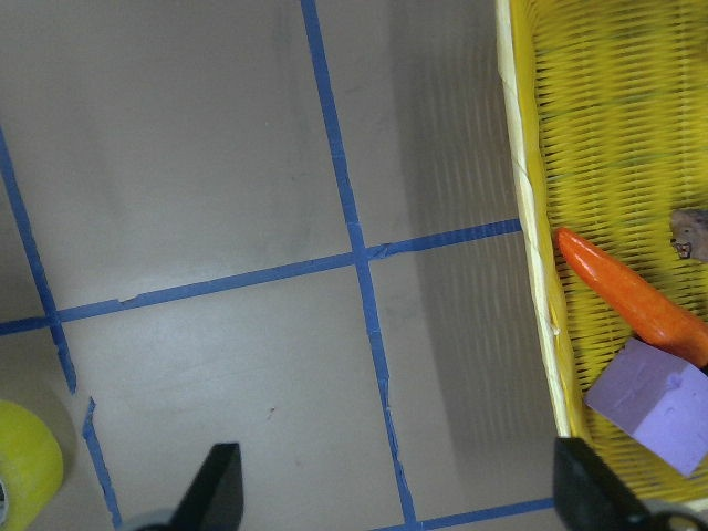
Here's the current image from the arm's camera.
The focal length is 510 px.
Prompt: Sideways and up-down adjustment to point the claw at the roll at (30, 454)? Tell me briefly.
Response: Just 26.3 centimeters left and 10.8 centimeters down.

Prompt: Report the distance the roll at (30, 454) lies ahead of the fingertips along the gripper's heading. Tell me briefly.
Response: About 21.7 centimeters along the axis.

